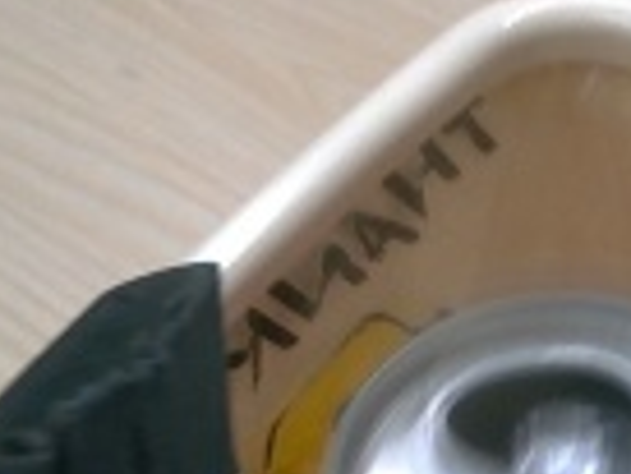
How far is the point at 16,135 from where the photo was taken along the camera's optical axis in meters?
0.374

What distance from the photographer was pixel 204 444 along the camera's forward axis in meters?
0.091

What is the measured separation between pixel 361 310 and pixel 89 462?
10.3 cm

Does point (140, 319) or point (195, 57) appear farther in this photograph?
point (195, 57)

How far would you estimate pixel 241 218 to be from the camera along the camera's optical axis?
142mm

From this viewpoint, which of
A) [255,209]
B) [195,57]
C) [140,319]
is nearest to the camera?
[140,319]

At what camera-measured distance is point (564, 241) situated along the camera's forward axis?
0.648 ft

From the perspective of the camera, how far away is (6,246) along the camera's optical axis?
34.4cm

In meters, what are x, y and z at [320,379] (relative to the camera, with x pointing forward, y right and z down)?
(0.173, 0.001, 0.025)

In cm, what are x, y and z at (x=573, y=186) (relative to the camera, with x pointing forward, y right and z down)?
(18.6, 4.9, -1.0)

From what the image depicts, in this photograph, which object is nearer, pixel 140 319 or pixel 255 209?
pixel 140 319

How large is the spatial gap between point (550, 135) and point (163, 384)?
113 mm

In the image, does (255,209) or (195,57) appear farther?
(195,57)

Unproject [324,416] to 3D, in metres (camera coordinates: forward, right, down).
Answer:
(0.178, 0.002, 0.032)

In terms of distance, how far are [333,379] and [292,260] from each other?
0.036 meters

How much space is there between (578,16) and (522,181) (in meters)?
0.038

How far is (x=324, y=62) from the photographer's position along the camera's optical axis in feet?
1.238

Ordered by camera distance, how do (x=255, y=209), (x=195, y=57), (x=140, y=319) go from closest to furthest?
(x=140, y=319), (x=255, y=209), (x=195, y=57)

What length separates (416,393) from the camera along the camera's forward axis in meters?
0.111

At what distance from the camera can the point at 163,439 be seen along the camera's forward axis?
83 millimetres

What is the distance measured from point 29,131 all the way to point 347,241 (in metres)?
0.243

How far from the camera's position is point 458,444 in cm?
10.1

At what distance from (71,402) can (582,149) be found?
0.415ft
